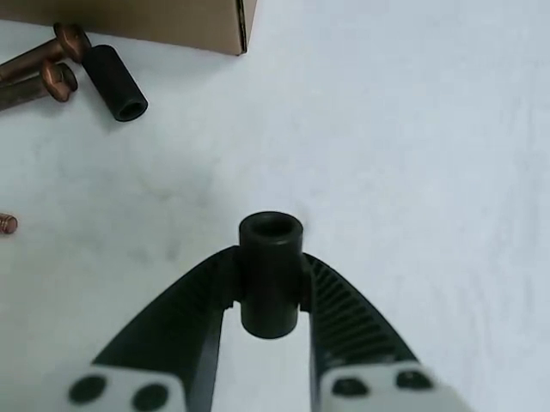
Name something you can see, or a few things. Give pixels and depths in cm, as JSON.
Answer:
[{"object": "black held sleeve", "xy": [271, 275], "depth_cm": 12.2}]

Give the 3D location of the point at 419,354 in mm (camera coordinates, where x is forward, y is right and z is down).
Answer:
(184, 65, 70)

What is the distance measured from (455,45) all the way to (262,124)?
0.116m

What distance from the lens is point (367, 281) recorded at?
7.48 inches

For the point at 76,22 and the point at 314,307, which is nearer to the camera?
the point at 314,307

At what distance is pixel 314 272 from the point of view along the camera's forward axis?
0.410 ft

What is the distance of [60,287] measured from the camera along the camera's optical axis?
0.612 ft

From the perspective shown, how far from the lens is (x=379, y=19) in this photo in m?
0.217

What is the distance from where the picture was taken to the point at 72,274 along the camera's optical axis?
0.188 metres

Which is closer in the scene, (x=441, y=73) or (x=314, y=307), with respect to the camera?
(x=314, y=307)

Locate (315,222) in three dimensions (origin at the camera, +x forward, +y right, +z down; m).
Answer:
(0.195, 0.017, 0.008)

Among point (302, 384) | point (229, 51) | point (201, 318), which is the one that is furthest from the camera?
point (229, 51)

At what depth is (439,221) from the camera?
196 mm

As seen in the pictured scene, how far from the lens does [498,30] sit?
0.712ft

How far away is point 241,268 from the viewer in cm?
12.8

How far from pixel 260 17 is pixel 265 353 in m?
0.177

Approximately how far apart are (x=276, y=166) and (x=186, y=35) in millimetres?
83

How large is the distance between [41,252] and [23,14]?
129 mm
